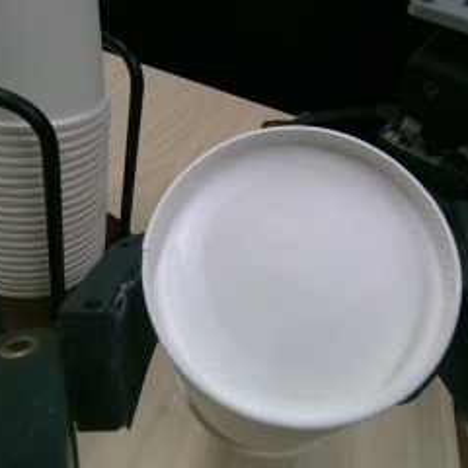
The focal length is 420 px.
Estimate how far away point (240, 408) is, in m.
0.070
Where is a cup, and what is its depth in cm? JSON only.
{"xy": [303, 277], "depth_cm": 7.7}
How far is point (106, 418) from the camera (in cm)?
7.4
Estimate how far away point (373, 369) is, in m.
0.073
